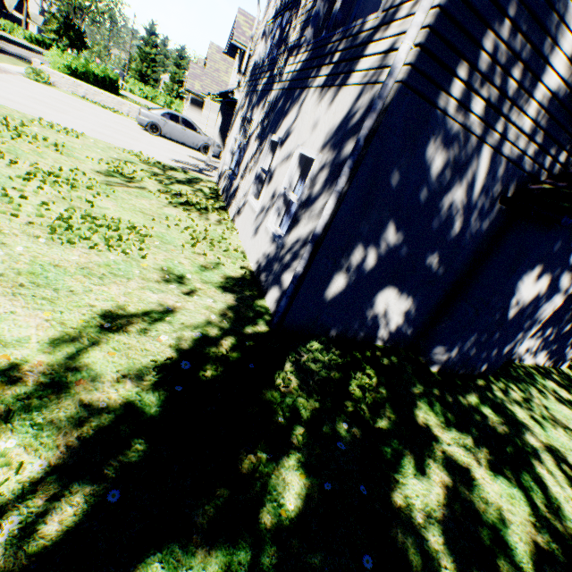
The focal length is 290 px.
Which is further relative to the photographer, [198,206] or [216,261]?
[198,206]

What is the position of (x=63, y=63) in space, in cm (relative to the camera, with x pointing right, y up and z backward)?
(-1412, 1406, -1811)

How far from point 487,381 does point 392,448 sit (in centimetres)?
397

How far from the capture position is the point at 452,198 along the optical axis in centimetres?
414

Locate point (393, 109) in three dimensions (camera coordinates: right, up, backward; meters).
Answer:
(1.21, 1.98, -3.21)

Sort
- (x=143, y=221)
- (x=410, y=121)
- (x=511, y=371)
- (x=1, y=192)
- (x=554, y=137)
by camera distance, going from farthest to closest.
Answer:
(x=511, y=371), (x=143, y=221), (x=1, y=192), (x=554, y=137), (x=410, y=121)

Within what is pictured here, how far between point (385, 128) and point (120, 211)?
5.36 m

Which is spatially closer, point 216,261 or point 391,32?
point 391,32

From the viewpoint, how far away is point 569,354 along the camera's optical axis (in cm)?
861

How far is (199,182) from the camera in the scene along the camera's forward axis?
1110cm

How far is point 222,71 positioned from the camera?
26219mm

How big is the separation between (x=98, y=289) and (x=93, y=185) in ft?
13.6

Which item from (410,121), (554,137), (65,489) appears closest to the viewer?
(65,489)

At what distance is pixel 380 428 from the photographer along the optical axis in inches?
138

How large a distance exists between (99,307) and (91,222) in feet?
7.97

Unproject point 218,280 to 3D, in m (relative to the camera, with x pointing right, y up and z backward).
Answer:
(-1.22, 0.10, -5.15)

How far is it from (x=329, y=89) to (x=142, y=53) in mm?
69983

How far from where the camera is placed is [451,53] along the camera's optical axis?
10.1 ft

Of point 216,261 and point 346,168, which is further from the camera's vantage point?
point 216,261

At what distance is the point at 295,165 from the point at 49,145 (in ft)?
23.6

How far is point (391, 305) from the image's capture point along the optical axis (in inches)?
196

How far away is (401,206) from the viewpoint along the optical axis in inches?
155

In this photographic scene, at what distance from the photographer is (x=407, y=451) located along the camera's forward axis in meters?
3.42
